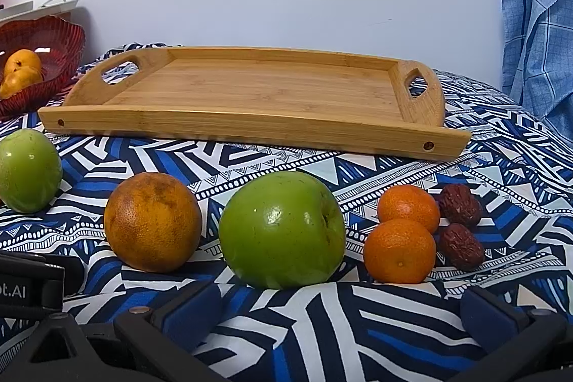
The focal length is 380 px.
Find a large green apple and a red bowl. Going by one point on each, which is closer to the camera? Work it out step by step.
Large green apple: at (281, 230), depth ≈ 15.1 cm
Red bowl: at (70, 47), depth ≈ 42.3 cm
Comparison: 15.1 < 42.3
Closer to the camera: large green apple
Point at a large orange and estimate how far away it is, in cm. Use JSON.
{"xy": [151, 221], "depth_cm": 15.7}
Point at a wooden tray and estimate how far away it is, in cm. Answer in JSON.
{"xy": [323, 100], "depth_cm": 35.8}
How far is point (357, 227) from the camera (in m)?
0.222
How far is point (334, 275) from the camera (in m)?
0.190
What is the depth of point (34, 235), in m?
0.171
